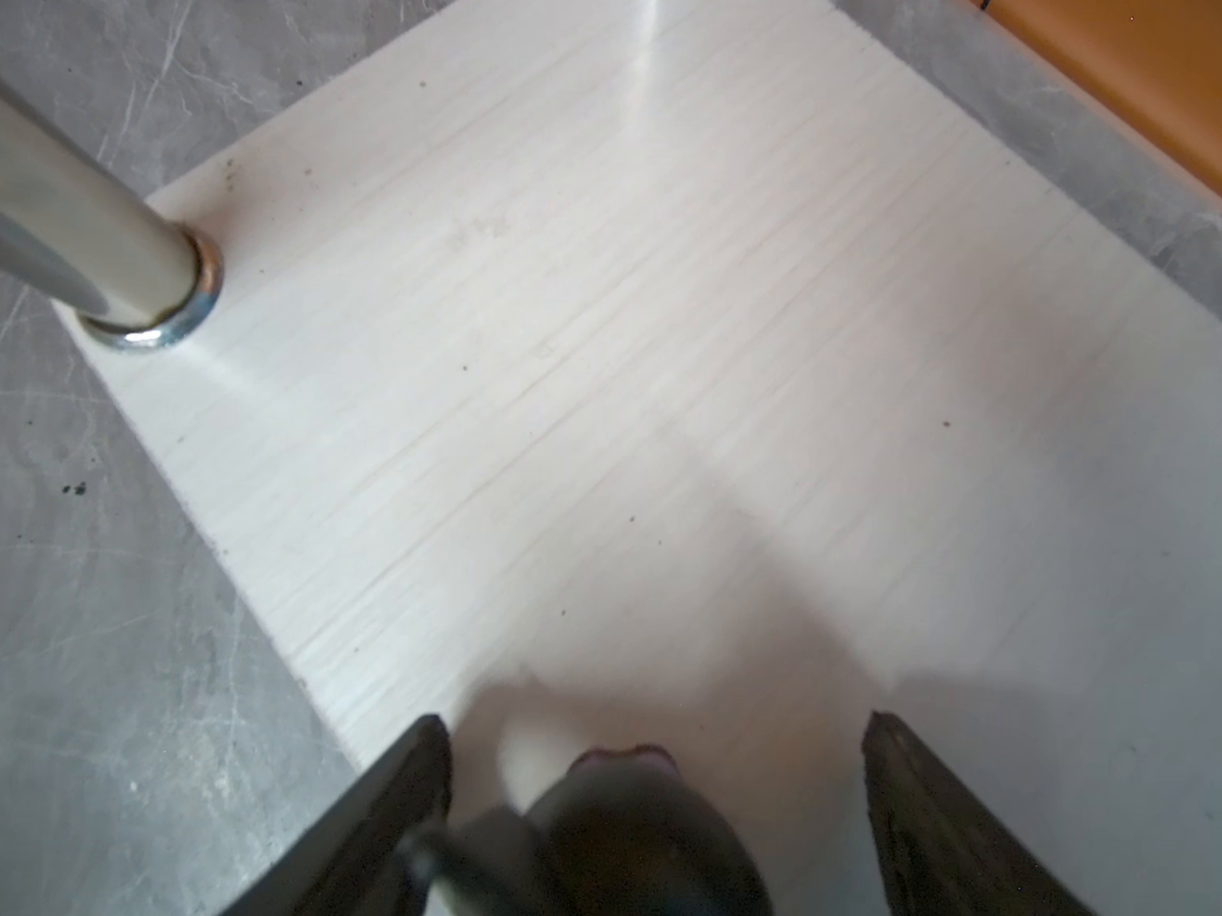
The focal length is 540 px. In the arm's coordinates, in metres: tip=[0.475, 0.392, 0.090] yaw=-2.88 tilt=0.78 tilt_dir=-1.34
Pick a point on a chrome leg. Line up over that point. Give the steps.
Chrome leg: at (73, 244)
Going straight down, the gripper lands at: (649, 734)
Error right in the image ≈ -0.104 m
Error up in the image ≈ 0.081 m
Image right, in the arm's axes = (cos(yaw), sin(yaw)) = (cos(-2.88), sin(-2.88)) = (-0.966, -0.259)
Image up, in the arm's axes = (-sin(yaw), cos(yaw)) = (0.259, -0.966)
Move = error right × image right + error up × image up = -0.104 × (-0.966, -0.259) + 0.081 × (0.259, -0.966) = (0.121, -0.051) m
Goal = tip + move = (0.475, 0.392) + (0.121, -0.051) = (0.596, 0.341) m
Distance to move = √(0.121² + (-0.051)²) = 0.131 m
Lined up to begin with (within 0.02 m)? 0.131 ≥ 0.02, so no
